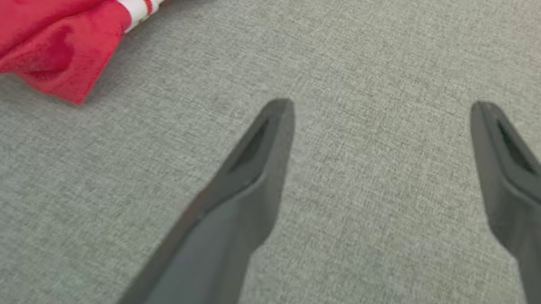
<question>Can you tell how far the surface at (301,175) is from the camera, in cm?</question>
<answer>16.8 centimeters</answer>
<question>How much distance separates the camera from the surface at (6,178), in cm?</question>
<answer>16.9 centimeters</answer>
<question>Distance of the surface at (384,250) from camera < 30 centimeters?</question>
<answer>Yes</answer>
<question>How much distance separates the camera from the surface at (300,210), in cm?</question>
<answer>16.2 centimeters</answer>
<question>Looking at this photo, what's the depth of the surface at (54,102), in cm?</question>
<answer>18.4 centimeters</answer>
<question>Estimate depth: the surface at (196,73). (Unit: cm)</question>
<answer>19.2 centimeters</answer>
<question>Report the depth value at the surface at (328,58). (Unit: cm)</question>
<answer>19.8 centimeters</answer>
